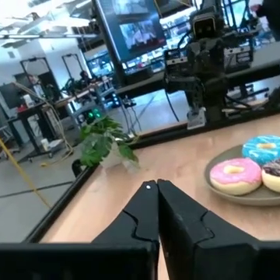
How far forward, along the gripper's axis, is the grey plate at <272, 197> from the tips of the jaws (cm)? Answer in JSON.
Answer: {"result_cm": 21.0}
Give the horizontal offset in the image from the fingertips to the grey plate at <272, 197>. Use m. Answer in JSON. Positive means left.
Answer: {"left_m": -0.190}
